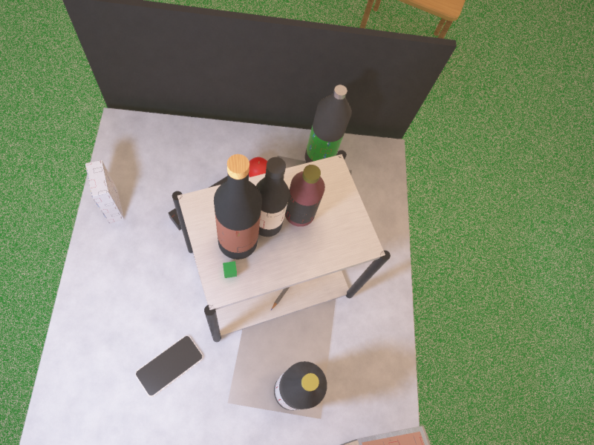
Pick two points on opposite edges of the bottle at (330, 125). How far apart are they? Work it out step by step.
Real span ≈ 8.5 cm
Edges: (313, 121), (345, 129)
Apparent span = √((345 − 313)² + (129 − 121)²) = 33 px
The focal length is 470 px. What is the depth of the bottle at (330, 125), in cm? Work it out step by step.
Distance = focal length × real span / apparent span = 470 × 8.5 / 33 = 121.1 cm
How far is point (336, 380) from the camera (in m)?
1.144
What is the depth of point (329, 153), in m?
1.276
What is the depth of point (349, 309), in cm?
121.7
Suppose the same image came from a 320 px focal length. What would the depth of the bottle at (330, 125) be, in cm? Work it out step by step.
Distance = focal length × real span / apparent span = 320 × 8.5 / 33 = 82.4 cm
